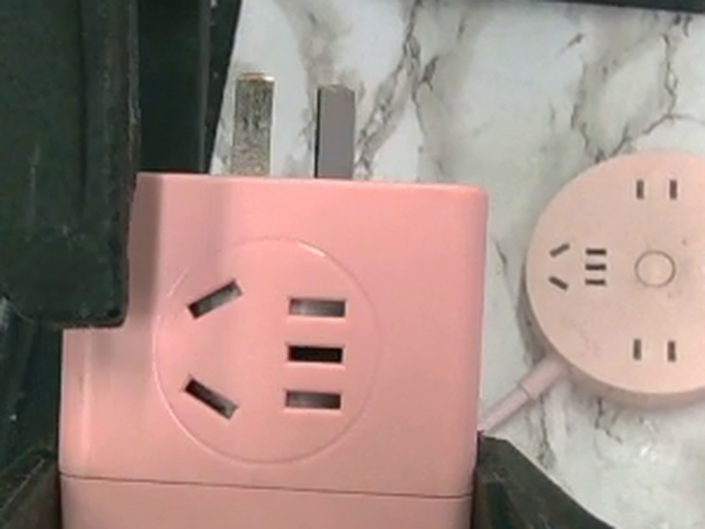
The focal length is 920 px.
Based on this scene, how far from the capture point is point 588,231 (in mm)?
376

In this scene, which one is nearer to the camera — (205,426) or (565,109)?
(205,426)

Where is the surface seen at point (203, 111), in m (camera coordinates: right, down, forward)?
(-0.030, -0.030, 0.185)

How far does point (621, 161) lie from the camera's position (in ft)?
1.255

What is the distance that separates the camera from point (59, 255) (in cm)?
10.4

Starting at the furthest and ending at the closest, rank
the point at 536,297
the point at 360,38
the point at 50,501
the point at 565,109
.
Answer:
the point at 360,38 > the point at 565,109 > the point at 536,297 > the point at 50,501

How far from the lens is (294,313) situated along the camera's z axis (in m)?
0.126

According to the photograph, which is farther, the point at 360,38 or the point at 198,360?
the point at 360,38

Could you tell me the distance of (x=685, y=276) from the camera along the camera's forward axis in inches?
14.27

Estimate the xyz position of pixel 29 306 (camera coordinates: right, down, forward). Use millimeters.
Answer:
(-37, 5, 105)

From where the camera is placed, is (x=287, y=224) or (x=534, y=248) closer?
(x=287, y=224)

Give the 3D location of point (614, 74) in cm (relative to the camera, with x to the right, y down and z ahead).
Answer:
(11.8, -8.5, 42.7)

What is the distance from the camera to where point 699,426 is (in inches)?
14.59

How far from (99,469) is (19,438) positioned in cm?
33.4

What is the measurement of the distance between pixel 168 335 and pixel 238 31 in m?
0.376

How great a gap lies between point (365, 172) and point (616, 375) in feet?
0.497

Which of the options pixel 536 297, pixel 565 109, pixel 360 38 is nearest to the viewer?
pixel 536 297

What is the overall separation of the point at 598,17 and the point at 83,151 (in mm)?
377

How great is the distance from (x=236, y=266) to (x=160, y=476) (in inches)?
1.20

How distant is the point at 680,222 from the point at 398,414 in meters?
0.276

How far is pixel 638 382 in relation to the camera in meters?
0.353

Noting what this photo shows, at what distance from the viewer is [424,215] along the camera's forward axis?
0.127 metres

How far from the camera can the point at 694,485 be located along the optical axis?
0.364 metres
